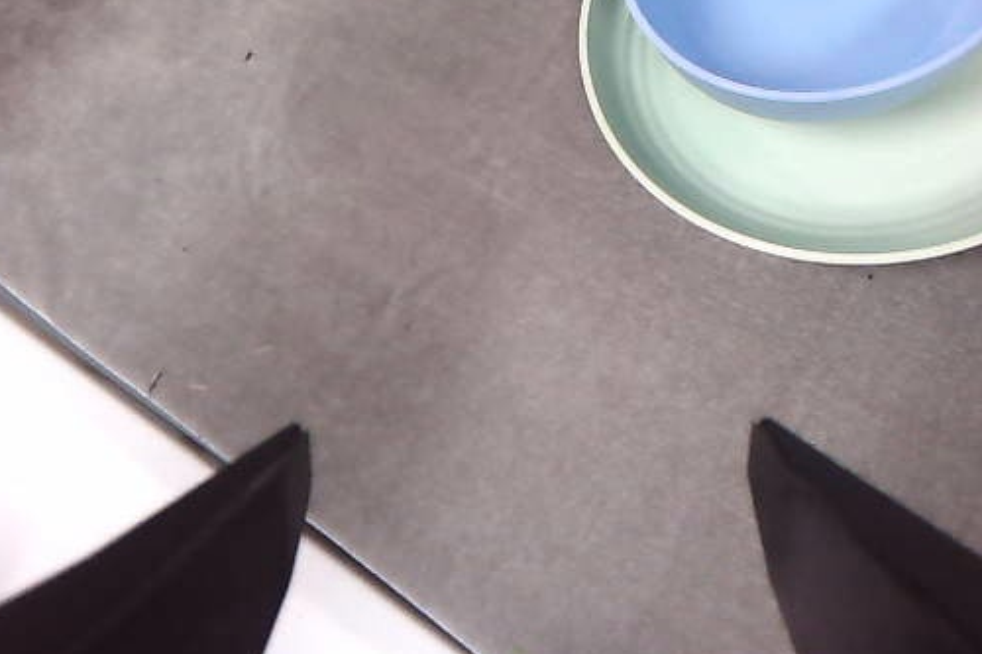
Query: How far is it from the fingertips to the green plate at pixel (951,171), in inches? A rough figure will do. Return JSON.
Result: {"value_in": 9}
